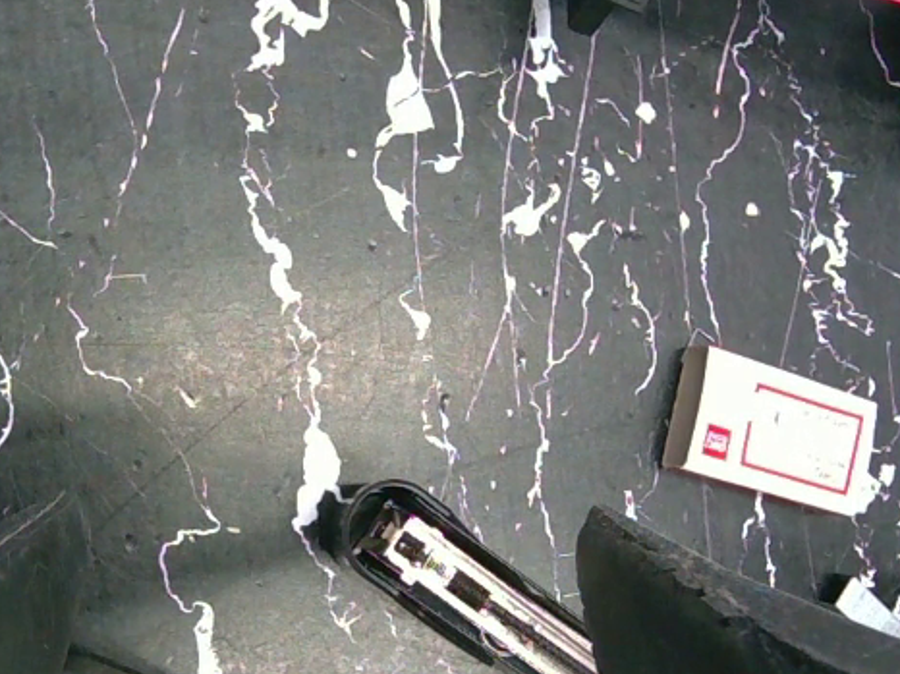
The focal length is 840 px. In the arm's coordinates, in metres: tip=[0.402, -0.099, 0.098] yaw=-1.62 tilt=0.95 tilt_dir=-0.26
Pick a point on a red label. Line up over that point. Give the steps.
Red label: pixel (713, 447)
Where the gripper would land: (245, 497)
Error right in the image ≈ 0.142 m
Error up in the image ≈ 0.015 m
Image right, in the arm's axes = (cos(yaw), sin(yaw)) = (cos(-1.62), sin(-1.62)) = (-0.049, -0.999)
Image up, in the arm's axes = (-sin(yaw), cos(yaw)) = (0.999, -0.049)
Move = error right · image right + error up · image up = 0.142 · (-0.049, -0.999) + 0.015 · (0.999, -0.049) = (0.008, -0.143) m
Target = tip + move = (0.402, -0.099) + (0.008, -0.143) = (0.410, -0.242) m
Distance to move = √(0.008² + (-0.143)²) = 0.143 m
Lined up to begin with (within 0.02 m)? 0.143 ≥ 0.02, so no
